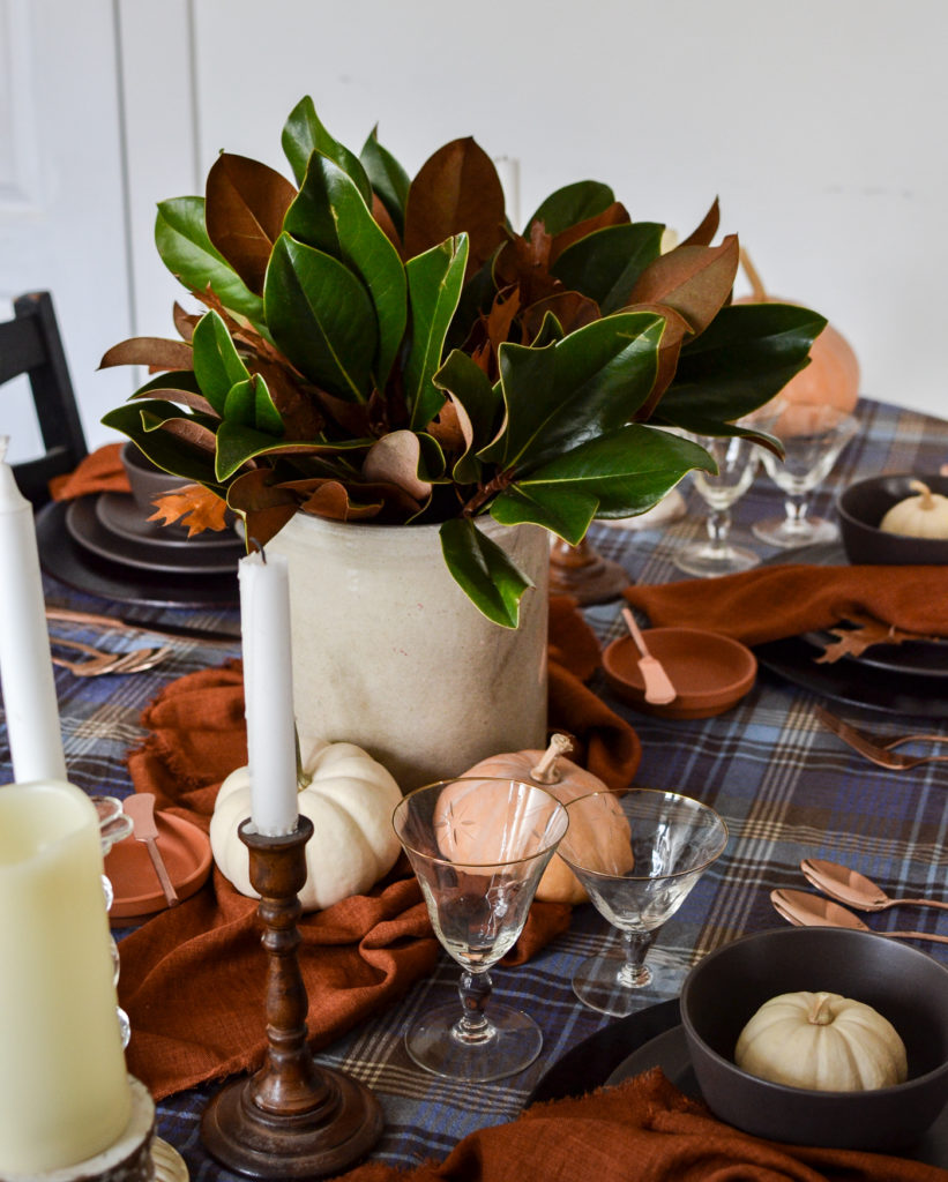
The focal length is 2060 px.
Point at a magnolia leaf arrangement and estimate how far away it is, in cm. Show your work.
Location: (439, 352)
Endpoints: (107, 352), (805, 364)
Apparent size = sqrt((805 - 107)^2 + (364 - 352)^2) = 698 px
Actual size ≈ 42.0 cm
Depth = focal length * actual size / apparent size = 2060 * 42.0 / 698 = 124.0 cm
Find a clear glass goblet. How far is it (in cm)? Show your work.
Location: (478, 912)
Endpoints: (472, 1079), (480, 777)
Apparent size = sqrt((480 - 472)^2 + (1079 - 777)^2) = 302 px
Actual size ≈ 16.9 cm
Depth = focal length * actual size / apparent size = 2060 * 16.9 / 302 = 115.3 cm
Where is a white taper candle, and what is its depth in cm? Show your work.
Location: (268, 692)
Endpoints: (259, 552), (276, 836)
Apparent size = sqrt((276 - 259)^2 + (836 - 552)^2) = 285 px
Actual size ≈ 13.6 cm
Depth = focal length * actual size / apparent size = 2060 * 13.6 / 285 = 98.3 cm
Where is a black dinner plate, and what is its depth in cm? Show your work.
Location: (677, 1067)
Endpoints: (574, 1048), (946, 1130)
Apparent size = sqrt((946 - 574)^2 + (1130 - 1048)^2) = 381 px
Actual size ≈ 20.5 cm
Depth = focal length * actual size / apparent size = 2060 * 20.5 / 381 = 110.8 cm
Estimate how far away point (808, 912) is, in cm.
125.6
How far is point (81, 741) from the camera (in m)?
1.465
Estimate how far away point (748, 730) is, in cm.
150.2
